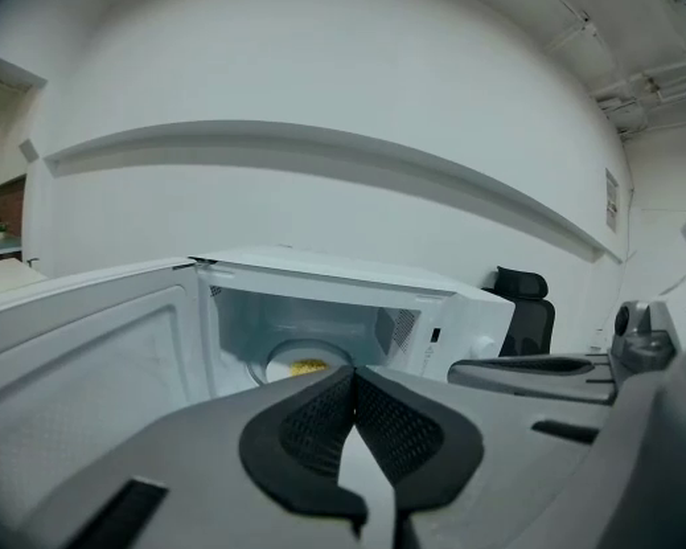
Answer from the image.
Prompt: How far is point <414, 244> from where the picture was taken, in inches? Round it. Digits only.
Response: 37

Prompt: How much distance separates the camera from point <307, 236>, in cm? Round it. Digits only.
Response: 90

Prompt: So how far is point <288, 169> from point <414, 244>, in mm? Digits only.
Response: 693

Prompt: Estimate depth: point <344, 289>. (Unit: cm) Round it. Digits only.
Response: 24

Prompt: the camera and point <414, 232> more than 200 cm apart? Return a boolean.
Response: false

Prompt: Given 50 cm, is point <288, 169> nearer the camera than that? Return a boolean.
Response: false

